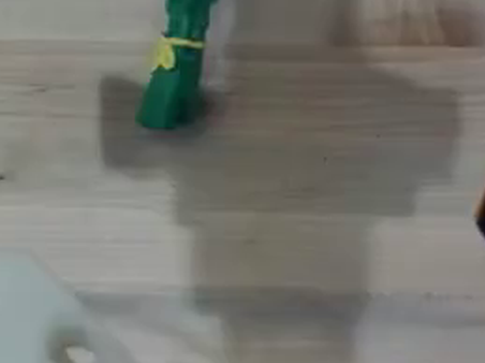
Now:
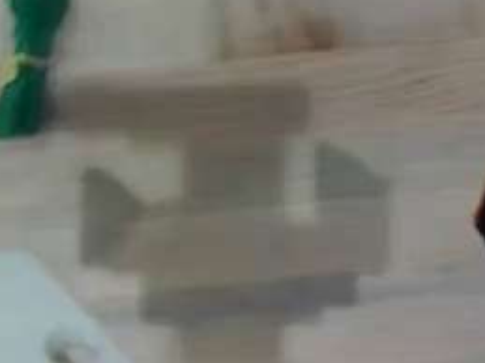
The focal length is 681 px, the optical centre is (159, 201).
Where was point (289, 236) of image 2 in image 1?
[379, 250]
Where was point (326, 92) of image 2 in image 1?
[454, 95]
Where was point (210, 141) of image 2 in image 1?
[310, 134]
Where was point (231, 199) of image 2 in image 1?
[322, 202]
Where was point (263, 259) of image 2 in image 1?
[346, 270]
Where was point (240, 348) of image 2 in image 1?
[305, 358]
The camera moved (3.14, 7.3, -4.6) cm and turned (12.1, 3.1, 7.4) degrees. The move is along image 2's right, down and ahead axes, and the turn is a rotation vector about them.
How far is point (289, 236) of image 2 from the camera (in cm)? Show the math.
Same point in image 1: (379, 250)
Lens distortion: small
With the camera's turn undone = (379, 250) rotated by (-12.1, -3.1, -7.4) degrees = (360, 369)
Disparity in y = 369 - 236 = 133 px
Pixels from centre = 369 - 201 = 168 px
Depth = (focal length * move down - pixels from centre * move ahead) / disparity = (681 * 7.3 - 168 * (-4.6)) / 133 = (4971.3 - (-772.8)) / 133 = 5744.1 / 133 = 43.2 cm
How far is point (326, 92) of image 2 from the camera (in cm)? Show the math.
Same point in image 1: (454, 95)
Lens distortion: small
With the camera's turn undone = (454, 95) rotated by (-12.1, -3.1, -7.4) degrees = (401, 207)
Disparity in y = 207 - 92 = 115 px
Pixels from centre = 207 - 201 = 6 px
Depth = (focal length * move down - pixels from centre * move ahead) / disparity = (681 * 7.3 - 6 * (-4.6)) / 115 = (4971.3 - (-27.6)) / 115 = 4998.9 / 115 = 43.5 cm
